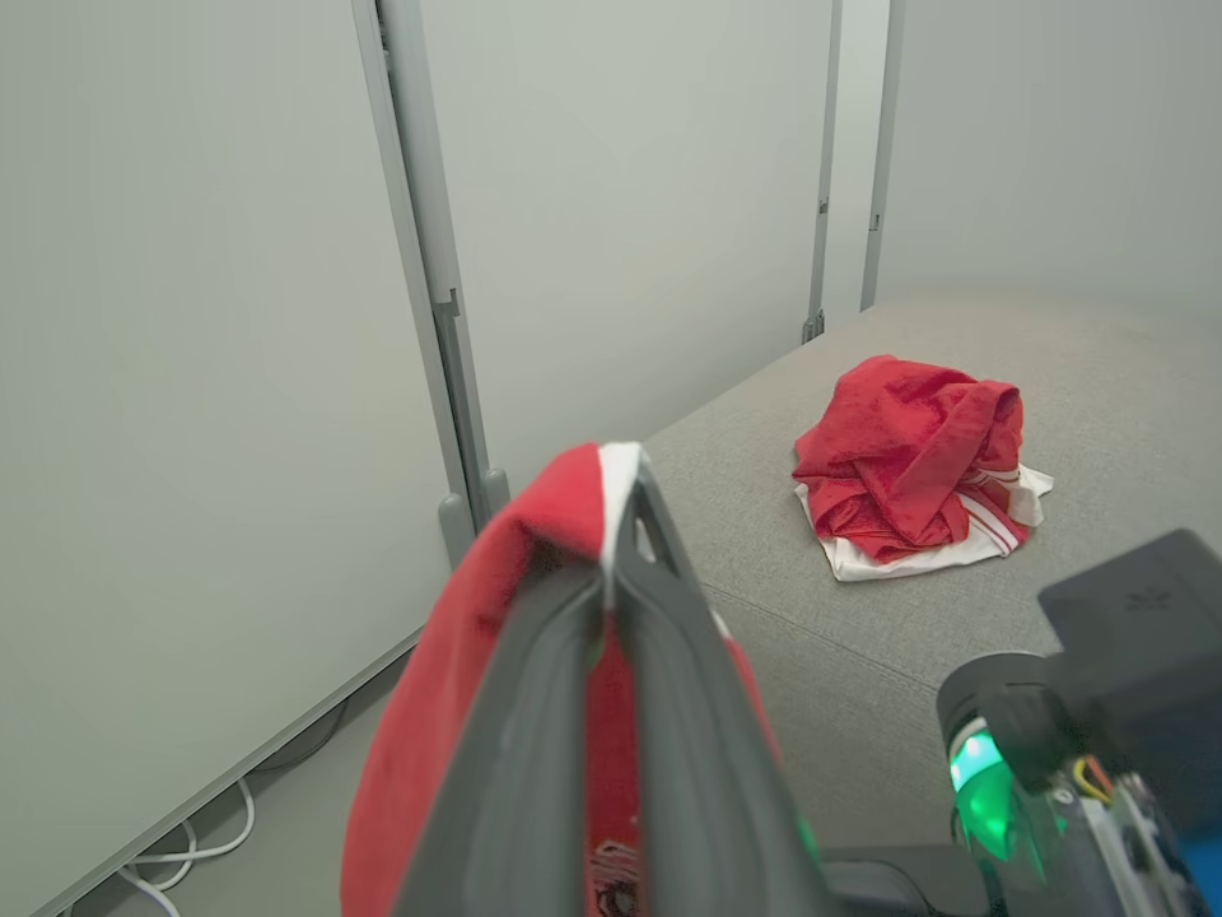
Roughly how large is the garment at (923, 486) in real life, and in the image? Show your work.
Physical size ≈ 15.8 cm
Edge pixels: (898, 360), (940, 565)
Size in the image = √((940 − 898)² + (565 − 360)²) = 209 px
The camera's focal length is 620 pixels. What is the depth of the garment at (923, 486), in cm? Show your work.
Distance = focal length × physical size / size in the image = 620 × 15.8 / 209 = 46.9 cm
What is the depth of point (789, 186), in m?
1.36
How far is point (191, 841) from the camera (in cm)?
66.1
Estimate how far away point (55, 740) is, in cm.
52.3
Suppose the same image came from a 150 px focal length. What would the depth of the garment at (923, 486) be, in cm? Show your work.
Distance = focal length × physical size / size in the image = 150 × 15.8 / 209 = 11.3 cm
